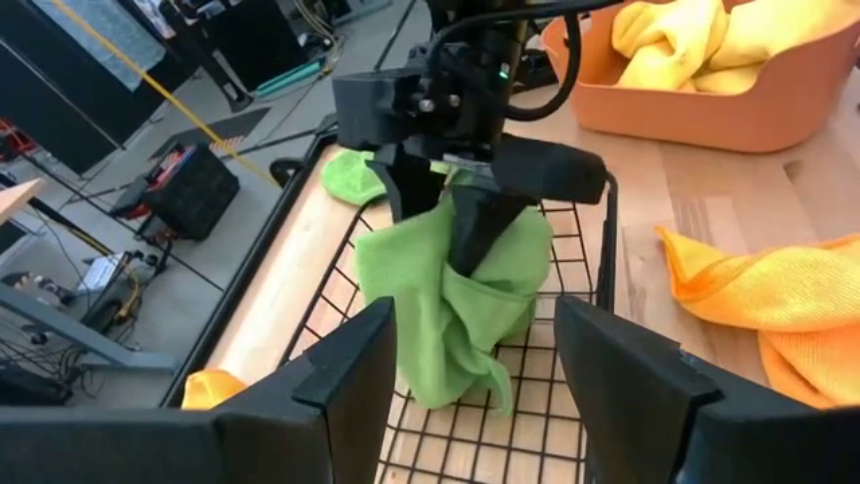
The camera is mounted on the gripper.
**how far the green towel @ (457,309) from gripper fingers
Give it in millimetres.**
Looks like 179 mm.

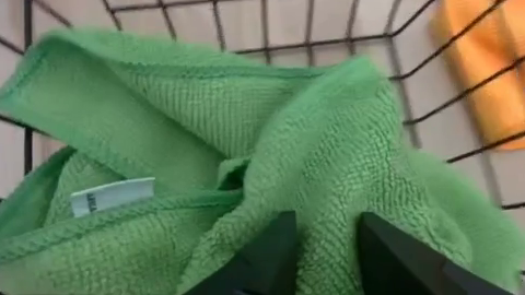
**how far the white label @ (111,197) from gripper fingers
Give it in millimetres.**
Looks like 71 mm.

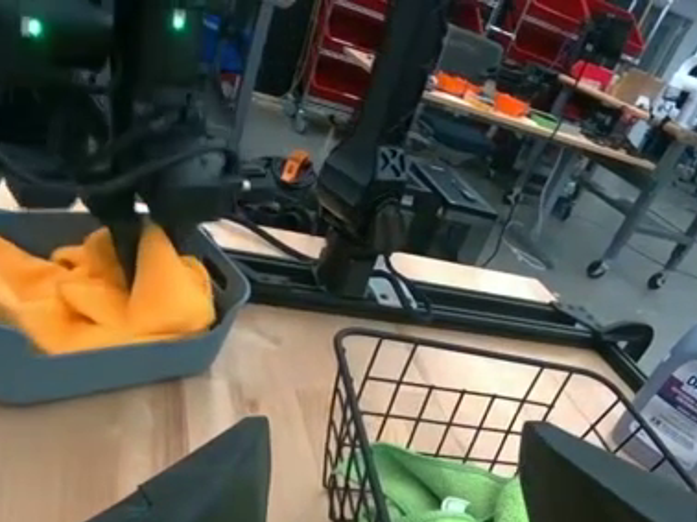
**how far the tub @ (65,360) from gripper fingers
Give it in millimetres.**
Looks like 334 mm.

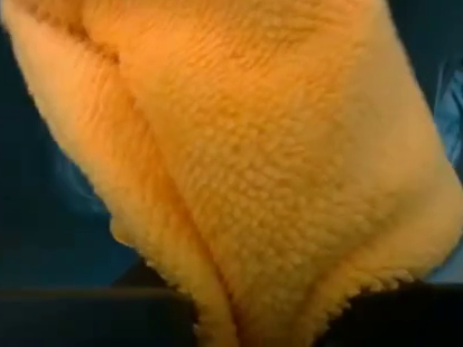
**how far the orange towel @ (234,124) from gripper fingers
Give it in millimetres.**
Looks like 57 mm.

